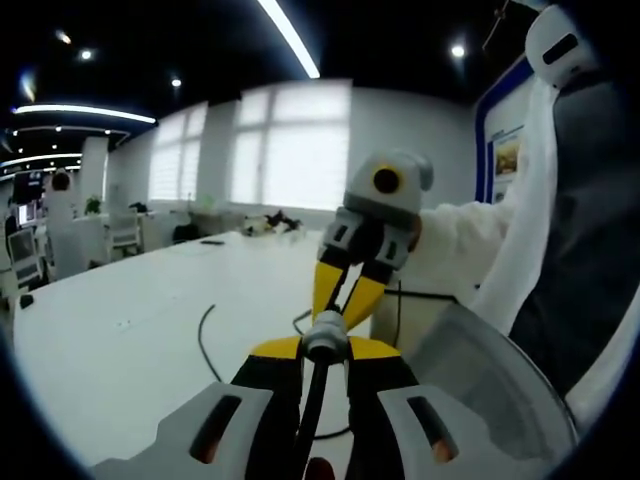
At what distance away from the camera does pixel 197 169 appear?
2.718 metres

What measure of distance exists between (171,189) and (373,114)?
3341mm

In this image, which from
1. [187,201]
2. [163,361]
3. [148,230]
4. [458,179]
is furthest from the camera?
[187,201]

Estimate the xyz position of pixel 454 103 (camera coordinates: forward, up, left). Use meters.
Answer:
(1.806, 1.698, -1.620)

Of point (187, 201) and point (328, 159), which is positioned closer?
point (328, 159)

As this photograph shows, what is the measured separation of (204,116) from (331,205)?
2.540m

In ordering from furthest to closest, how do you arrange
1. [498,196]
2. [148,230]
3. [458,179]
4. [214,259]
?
1. [148,230]
2. [458,179]
3. [498,196]
4. [214,259]

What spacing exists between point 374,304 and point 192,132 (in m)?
3.774

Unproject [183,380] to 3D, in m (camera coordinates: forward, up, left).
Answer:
(0.271, -0.264, 0.264)

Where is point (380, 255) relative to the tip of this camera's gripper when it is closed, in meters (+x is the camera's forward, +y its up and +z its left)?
(0.065, 0.046, -0.047)

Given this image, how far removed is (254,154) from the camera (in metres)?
2.502

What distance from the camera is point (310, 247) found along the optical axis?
56.67 inches

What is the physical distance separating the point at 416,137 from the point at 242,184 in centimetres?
225.7

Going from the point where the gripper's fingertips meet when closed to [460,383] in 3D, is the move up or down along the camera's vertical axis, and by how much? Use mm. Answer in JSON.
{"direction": "down", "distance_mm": 107}

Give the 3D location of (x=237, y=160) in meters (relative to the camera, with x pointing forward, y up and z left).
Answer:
(2.565, 1.104, 1.159)

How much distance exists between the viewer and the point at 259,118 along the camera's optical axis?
7.878 ft

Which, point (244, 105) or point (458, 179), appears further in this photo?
point (244, 105)

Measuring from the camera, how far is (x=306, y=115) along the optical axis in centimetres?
227.9

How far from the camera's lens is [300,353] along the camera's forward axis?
0.297 feet

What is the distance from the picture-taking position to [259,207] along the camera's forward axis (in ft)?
8.532

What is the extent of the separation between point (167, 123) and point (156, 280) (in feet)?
12.760

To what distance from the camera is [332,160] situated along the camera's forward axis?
232.6 cm

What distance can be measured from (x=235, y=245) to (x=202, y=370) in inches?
42.01

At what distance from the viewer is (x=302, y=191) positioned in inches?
97.12

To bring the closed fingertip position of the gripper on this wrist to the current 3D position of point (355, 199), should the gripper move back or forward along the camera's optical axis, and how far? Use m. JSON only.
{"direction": "forward", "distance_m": 0.091}

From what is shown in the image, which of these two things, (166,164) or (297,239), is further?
(166,164)

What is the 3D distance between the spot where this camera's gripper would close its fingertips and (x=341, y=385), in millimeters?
313
